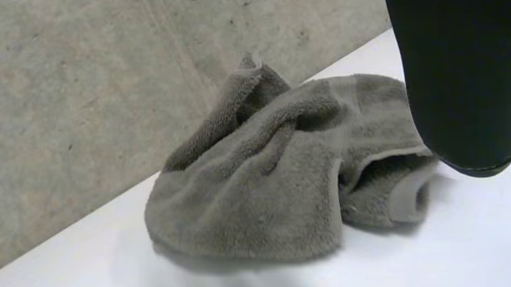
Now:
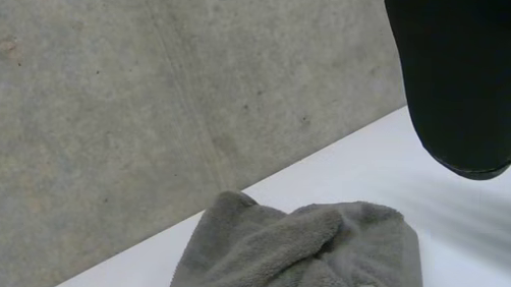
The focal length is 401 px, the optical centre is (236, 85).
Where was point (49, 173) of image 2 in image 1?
out of view
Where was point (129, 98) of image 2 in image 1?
[85, 17]
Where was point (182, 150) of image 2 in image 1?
[159, 78]
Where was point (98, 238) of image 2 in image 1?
[66, 194]
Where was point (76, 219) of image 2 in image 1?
[36, 173]
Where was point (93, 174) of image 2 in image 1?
[50, 115]
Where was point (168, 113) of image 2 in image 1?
[136, 34]
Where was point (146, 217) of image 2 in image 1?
[123, 163]
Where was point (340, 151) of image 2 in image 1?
[348, 66]
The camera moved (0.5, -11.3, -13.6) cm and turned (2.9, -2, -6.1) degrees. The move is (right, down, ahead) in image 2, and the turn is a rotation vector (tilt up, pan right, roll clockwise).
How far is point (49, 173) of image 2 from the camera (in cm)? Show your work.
In image 1: out of view, so can't triangulate
Estimated depth ≈ 68.0 cm
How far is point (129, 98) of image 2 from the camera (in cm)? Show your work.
In image 1: (85, 17)
Lens distortion: small
Without the rotation = (85, 17) rotated by (-2.9, 2, 6.1) degrees = (109, 24)
Disparity in y = 24 − 98 = -74 px
Pixels from centre = 24 − 85 = -61 px
Depth = (focal length × move down − pixels from centre × move ahead) / disparity = (401 × (-11.3) − (-61) × (-13.6)) / (-74) = (-4531.3 − 829.6) / (-74) = -5360.9 / (-74) = 72.4 cm
